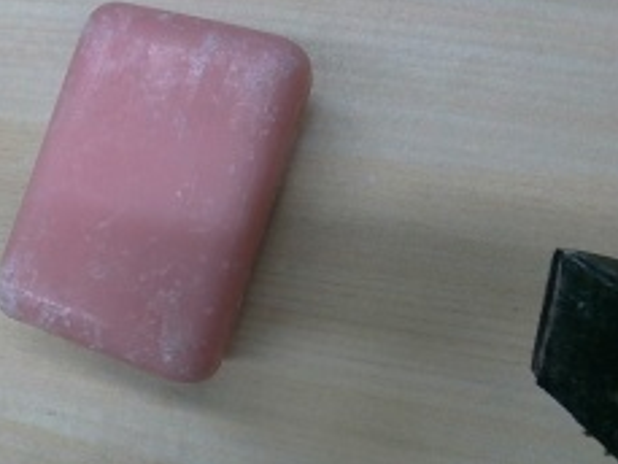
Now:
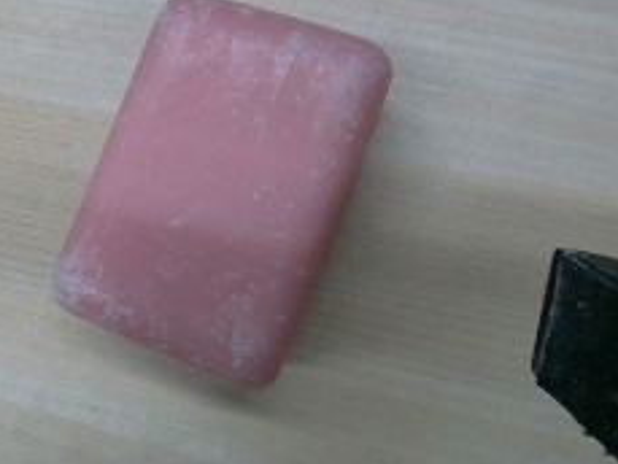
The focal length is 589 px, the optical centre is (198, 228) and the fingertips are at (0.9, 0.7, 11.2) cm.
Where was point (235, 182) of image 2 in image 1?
[158, 182]
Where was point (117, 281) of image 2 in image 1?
[51, 285]
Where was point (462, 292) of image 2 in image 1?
[401, 279]
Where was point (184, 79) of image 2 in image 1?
[107, 86]
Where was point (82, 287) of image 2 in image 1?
[19, 292]
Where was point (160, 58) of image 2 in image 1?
[85, 67]
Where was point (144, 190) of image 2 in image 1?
[74, 194]
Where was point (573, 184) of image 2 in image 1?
[504, 166]
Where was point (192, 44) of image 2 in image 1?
[114, 52]
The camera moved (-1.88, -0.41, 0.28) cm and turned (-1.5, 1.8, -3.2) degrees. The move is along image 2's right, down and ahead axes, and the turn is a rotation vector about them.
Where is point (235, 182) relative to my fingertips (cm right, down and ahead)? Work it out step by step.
Same point in image 1: (158, 182)
Lens distortion: small
Corrected for the turn = (158, 182) rotated by (1.5, -1.8, 3.2) degrees = (142, 164)
Parallax in x = 142 - 235 = -93 px
Pixels from centre = 142 - 198 = -56 px
Depth = (focal length · move right - pixels from centre · move ahead) / parallax = (589 · (-1.88) - (-56) · 0.28) / (-93) = (-1107.32 - (-15.68)) / (-93) = -1091.64 / (-93) = 11.7 cm
Right of the camera = (x - centre x) · depth / focal length = (235 - 198) · 11.7 / 589 = 0.7 cm
Down from the camera = (y - centre y) · depth / focal length = (182 - 228) · 11.7 / 589 = -0.9 cm
Offset = (right, down, depth) - fingertips = (0.7, -0.9, 11.7) - (0.9, 0.7, 11.2) = (-0.2, -1.6, 0.5) cm
Between the fingers? maybe
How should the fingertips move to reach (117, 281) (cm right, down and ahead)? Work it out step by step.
Same point in image 1: (51, 285)
Lens distortion: small
Corrected for the turn = (51, 285) rotated by (1.5, -1.8, 3.2) degrees = (29, 261)
Parallax in x = 29 - 117 = -88 px
Pixels from centre = 29 - 198 = -169 px
Depth = (focal length · move right - pixels from centre · move ahead) / parallax = (589 · (-1.88) - (-169) · 0.28) / (-88) = (-1107.32 - (-47.32)) / (-88) = -1060 / (-88) = 12.0 cm
Right of the camera = (x - centre x) · depth / focal length = (117 - 198) · 12.0 / 589 = -1.7 cm
Down from the camera = (y - centre y) · depth / focal length = (281 - 228) · 12.0 / 589 = 1.1 cm
Offset = (right, down, depth) - fingertips = (-1.7, 1.1, 12.0) - (0.9, 0.7, 11.2) = (-2.6, 0.4, 0.8) cm
Between the fingers? maybe
